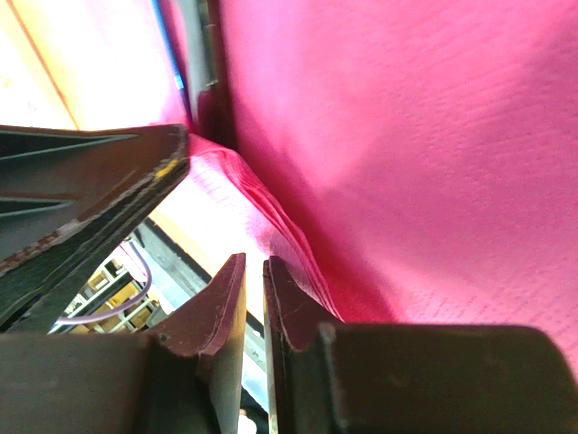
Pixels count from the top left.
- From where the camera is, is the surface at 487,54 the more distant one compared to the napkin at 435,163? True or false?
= False.
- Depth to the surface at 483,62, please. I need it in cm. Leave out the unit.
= 6.3
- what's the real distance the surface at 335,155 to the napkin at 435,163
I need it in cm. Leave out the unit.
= 2.8
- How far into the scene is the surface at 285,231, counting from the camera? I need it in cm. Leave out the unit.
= 13.1
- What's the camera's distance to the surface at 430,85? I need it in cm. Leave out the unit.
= 7.2
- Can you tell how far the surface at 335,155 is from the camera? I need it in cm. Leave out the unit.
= 10.4
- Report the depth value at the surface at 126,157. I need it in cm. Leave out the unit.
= 10.9
